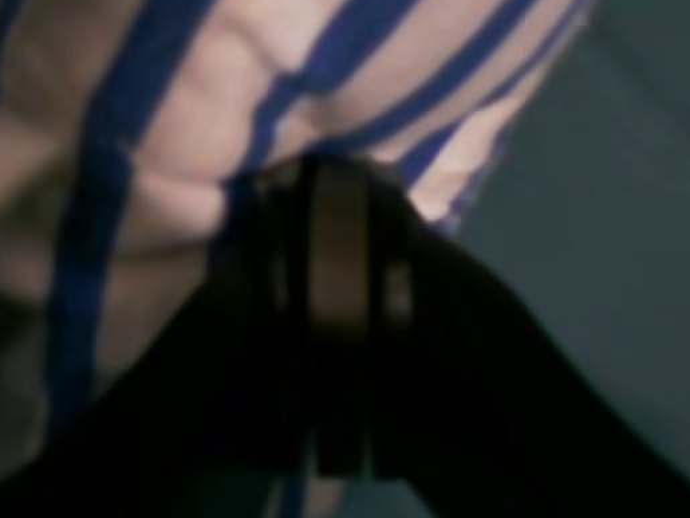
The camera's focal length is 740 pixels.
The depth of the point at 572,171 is 13.3 cm.
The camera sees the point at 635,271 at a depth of 12.8 cm.
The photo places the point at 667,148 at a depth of 12.6 cm.
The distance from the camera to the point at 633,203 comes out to 12.9 cm.
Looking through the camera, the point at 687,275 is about 12.5 cm away.
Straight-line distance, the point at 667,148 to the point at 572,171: 1.6 cm.
